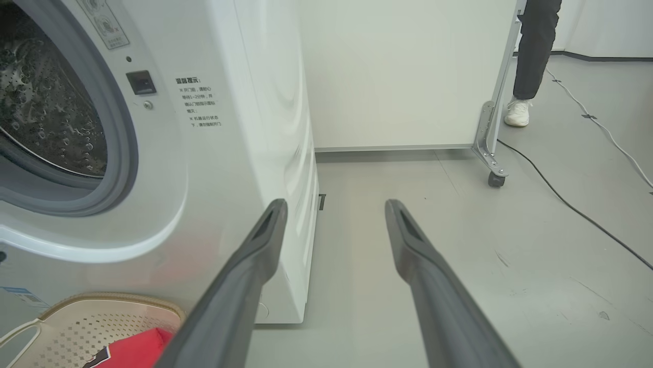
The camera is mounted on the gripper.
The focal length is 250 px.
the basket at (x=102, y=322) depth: 449 mm
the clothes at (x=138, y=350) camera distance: 378 mm
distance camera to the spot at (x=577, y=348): 420 mm
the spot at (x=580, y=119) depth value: 1195 mm
